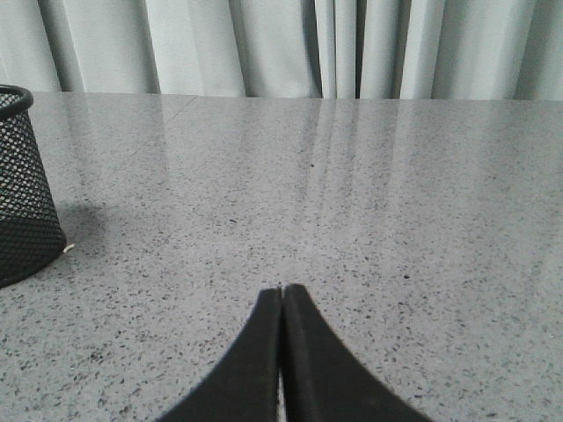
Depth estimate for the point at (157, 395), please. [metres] 0.181 m
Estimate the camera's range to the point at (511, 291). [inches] 9.4 in
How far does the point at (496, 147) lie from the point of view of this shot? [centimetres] 43.8 cm
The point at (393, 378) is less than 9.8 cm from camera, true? no
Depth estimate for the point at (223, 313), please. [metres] 0.224 m
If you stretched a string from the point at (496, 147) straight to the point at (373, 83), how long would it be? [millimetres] 236 mm
